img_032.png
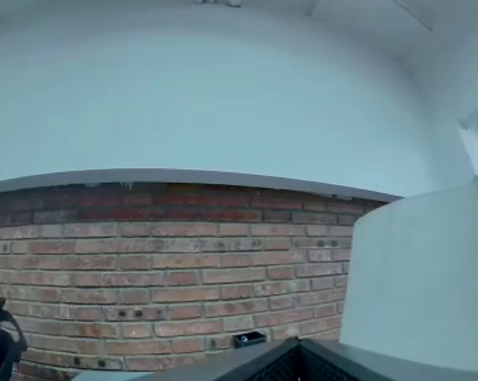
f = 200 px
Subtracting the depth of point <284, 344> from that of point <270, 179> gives 68.0cm.
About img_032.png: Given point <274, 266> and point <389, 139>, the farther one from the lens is point <389, 139>.
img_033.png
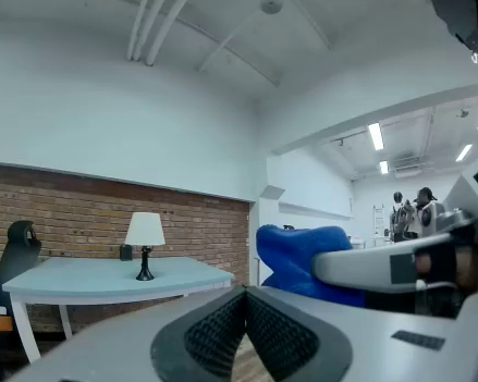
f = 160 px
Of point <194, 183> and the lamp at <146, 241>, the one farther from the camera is point <194, 183>.
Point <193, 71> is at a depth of 191.6cm.
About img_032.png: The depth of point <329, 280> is 72.8cm.
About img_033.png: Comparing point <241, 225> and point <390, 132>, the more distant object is point <390, 132>.
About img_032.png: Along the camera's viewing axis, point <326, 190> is 83.3cm out.
